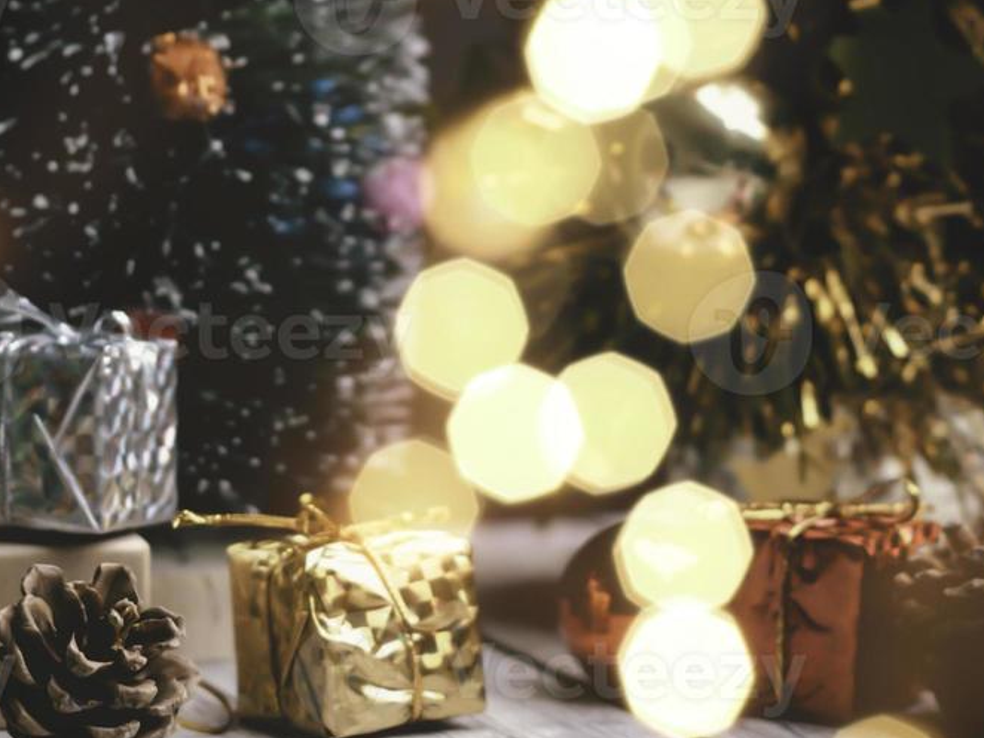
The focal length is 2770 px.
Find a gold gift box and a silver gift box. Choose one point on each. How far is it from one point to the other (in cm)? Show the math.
Gold gift box: pixel (357, 631), depth ≈ 31.4 cm
Silver gift box: pixel (61, 425), depth ≈ 31.8 cm
Gap across the image ≈ 4.1 cm
Depth gap = 31.8 - 31.4 = 0.4 cm
Distance = √(gap across the image² + depth gap²) = √(4.1² + 0.4²) = 4.1 cm
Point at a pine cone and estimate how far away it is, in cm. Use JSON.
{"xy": [974, 615], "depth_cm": 31.7}
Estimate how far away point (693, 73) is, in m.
0.36
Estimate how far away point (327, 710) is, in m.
0.31
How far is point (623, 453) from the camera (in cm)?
36.7
